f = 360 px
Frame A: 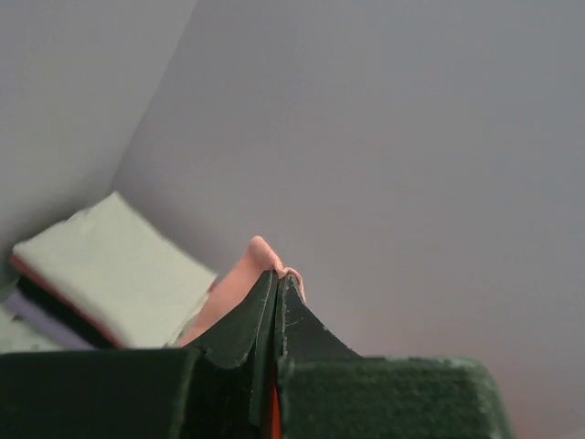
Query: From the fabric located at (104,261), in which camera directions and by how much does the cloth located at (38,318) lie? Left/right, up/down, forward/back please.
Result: 8.9 centimeters to the left, 8.5 centimeters down, 3.1 centimeters back
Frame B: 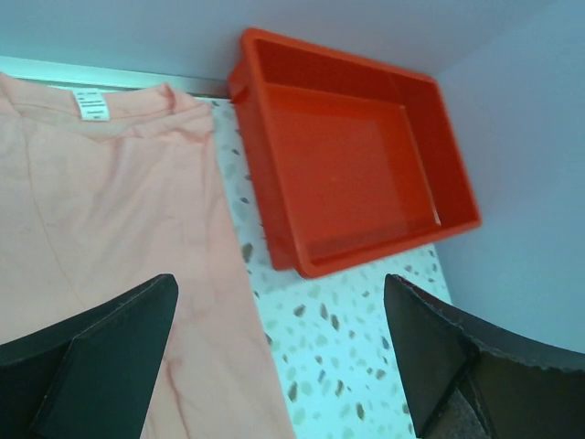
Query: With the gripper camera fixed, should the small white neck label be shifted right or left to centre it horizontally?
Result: right
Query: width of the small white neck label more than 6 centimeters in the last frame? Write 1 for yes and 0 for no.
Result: 0
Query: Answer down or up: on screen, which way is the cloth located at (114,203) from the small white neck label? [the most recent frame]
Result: down
